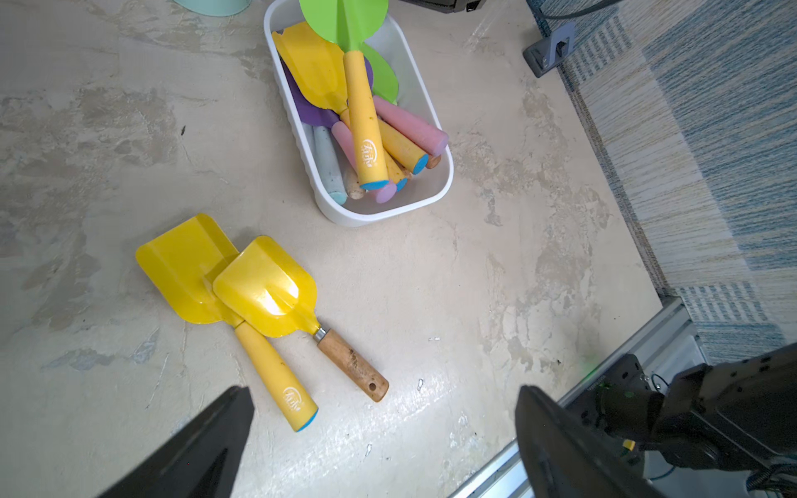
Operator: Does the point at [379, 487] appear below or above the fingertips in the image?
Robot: below
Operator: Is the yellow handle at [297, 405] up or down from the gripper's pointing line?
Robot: down
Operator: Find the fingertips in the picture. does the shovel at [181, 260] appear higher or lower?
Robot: higher
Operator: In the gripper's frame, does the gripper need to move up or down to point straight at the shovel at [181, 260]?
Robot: down
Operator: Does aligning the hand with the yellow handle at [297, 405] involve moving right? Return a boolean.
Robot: false
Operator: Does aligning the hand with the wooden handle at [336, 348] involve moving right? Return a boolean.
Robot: false
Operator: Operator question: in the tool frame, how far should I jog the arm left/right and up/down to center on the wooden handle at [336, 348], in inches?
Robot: left 1.9 inches / down 4.7 inches
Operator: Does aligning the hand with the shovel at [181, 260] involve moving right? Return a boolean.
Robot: false
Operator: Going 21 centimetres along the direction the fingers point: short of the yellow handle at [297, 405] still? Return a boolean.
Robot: false
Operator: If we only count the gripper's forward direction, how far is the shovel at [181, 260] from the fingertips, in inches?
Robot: approx. 5.8 inches
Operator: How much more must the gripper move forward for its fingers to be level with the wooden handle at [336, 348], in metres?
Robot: approx. 0.135 metres
